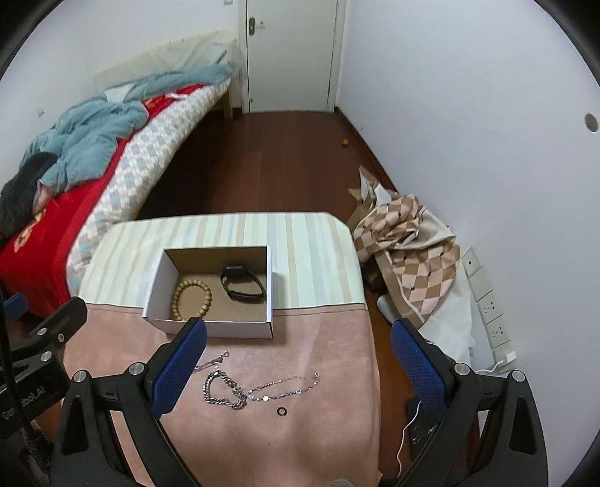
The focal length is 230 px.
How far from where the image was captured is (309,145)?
1575mm

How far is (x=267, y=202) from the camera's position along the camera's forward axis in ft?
3.849

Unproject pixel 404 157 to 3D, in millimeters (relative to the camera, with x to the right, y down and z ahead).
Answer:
(549, -505, 1036)

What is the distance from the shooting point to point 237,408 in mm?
259

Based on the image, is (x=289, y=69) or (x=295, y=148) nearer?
(x=295, y=148)

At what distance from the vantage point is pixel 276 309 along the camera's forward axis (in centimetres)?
35.6

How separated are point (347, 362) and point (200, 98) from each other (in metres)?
1.466

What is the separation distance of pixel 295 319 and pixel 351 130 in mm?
1852

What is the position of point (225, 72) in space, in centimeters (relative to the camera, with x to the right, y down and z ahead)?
(-58.1, -145.6, 135.2)

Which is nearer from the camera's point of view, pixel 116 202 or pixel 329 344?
pixel 329 344

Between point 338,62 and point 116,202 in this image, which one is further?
point 338,62

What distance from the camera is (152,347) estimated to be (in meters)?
0.298

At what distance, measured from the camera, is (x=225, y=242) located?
0.432 m

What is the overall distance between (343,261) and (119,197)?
62.5 centimetres

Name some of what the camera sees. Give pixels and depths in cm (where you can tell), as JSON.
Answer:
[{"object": "black band", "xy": [242, 287]}, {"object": "wooden bead bracelet", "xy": [191, 295]}, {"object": "chunky silver chain", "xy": [222, 390]}, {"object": "thin silver chain", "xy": [284, 387]}, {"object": "open cardboard box", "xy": [240, 329], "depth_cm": 29.0}, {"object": "small dark ring", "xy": [281, 411]}]

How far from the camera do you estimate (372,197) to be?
0.884 metres

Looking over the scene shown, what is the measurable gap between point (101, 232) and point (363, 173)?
0.993 metres

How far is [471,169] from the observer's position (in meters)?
0.588
